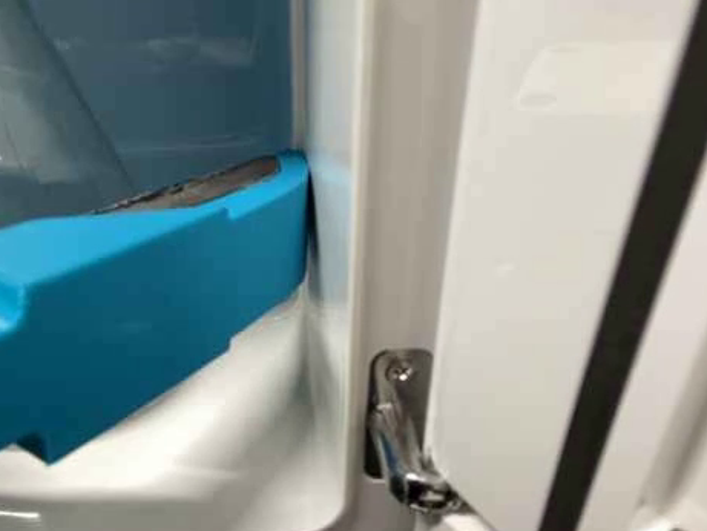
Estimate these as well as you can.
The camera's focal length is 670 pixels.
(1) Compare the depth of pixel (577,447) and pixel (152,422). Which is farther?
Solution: pixel (152,422)
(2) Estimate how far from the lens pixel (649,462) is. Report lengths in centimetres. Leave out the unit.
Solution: 8.2
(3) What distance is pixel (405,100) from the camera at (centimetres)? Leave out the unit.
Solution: 9.7
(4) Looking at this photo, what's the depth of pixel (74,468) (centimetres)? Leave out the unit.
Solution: 16.1
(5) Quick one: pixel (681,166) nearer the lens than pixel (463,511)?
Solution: yep
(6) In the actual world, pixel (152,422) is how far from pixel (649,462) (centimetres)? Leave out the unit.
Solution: 12.9
